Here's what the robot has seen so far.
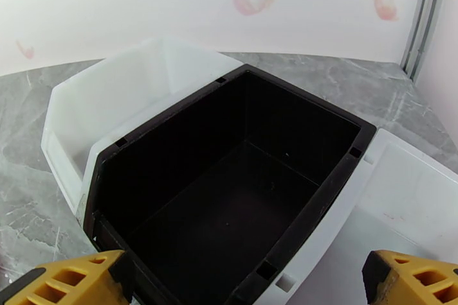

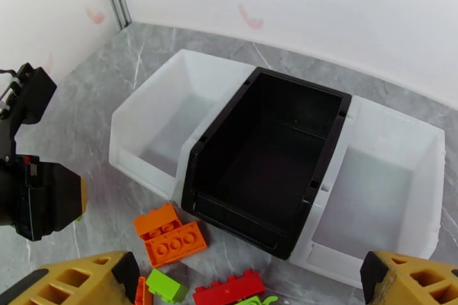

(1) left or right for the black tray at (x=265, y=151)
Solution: right
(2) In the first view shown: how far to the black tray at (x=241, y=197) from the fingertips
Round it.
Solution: around 5 inches
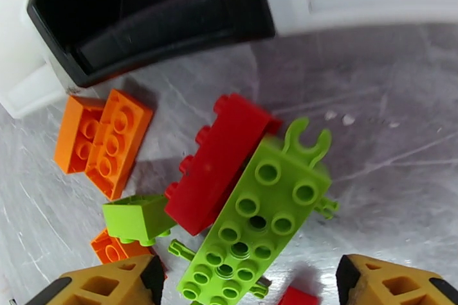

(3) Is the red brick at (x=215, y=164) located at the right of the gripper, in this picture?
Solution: no
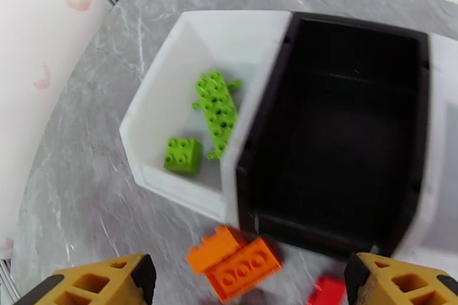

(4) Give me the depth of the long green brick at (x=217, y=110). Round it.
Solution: around 11 inches
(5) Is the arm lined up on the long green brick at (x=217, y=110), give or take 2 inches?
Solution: yes
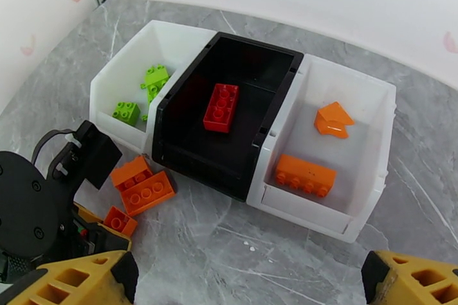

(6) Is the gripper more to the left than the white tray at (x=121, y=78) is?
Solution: no
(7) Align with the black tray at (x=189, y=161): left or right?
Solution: left
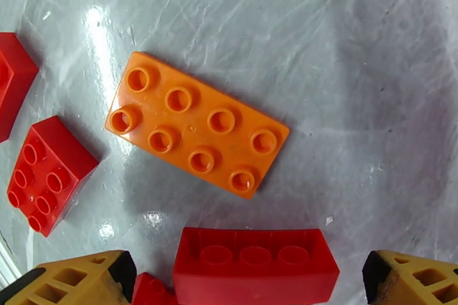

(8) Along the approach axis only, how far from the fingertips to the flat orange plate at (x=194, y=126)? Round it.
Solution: around 1 inch
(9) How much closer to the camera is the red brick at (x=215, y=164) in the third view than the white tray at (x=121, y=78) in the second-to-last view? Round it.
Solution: 9 inches
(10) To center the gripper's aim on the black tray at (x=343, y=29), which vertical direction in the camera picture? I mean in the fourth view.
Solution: up
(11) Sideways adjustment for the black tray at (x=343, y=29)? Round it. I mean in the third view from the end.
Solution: right: 3 inches
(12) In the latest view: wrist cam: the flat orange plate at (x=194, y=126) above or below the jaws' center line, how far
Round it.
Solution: up: 2 inches
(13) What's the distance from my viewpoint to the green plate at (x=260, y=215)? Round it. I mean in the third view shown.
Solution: around 4 inches
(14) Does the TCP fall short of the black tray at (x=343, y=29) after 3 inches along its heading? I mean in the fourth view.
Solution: yes
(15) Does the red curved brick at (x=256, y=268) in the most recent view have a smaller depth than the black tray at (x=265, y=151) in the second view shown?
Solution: yes
